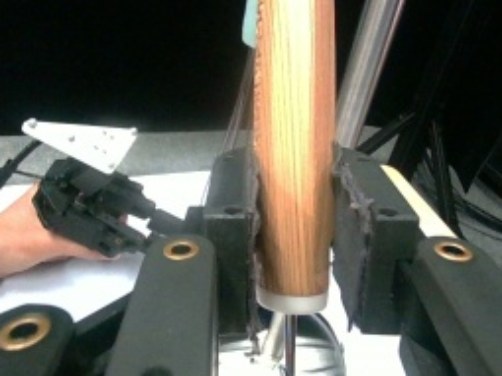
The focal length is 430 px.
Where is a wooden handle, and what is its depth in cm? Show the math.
Position in the image: (294, 44)
Endpoints: (254, 122), (333, 122)
Apparent size = 333 − 254 = 79 px
Physical size ≈ 1.9 cm
Distance from the camera = focal length × physical size ÷ apparent size = 430 × 1.9 ÷ 79 = 10.3 cm
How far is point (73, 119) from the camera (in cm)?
135.8
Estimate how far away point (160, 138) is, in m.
1.60
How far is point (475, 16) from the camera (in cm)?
125.2
